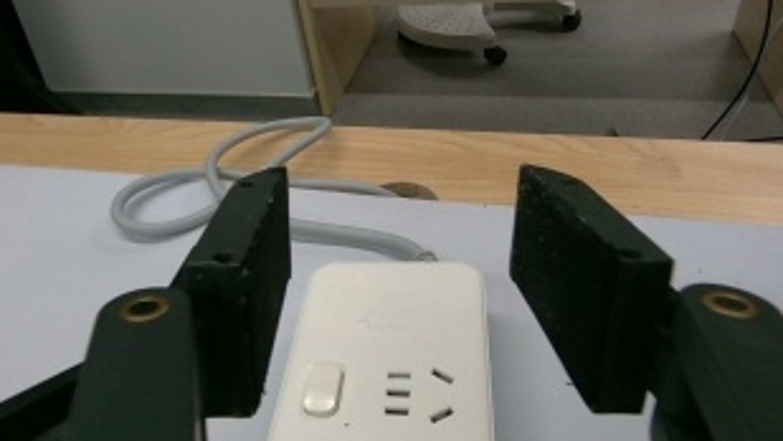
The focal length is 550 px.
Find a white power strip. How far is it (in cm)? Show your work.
Position in the image: (386, 396)
Endpoints: (287, 371), (487, 371)
Apparent size = 487 - 287 = 200 px
Actual size ≈ 6.8 cm
Depth = focal length × actual size / apparent size = 550 × 6.8 / 200 = 18.7 cm
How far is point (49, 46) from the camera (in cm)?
164.8
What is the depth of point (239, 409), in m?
0.079
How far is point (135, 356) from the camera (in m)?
0.062
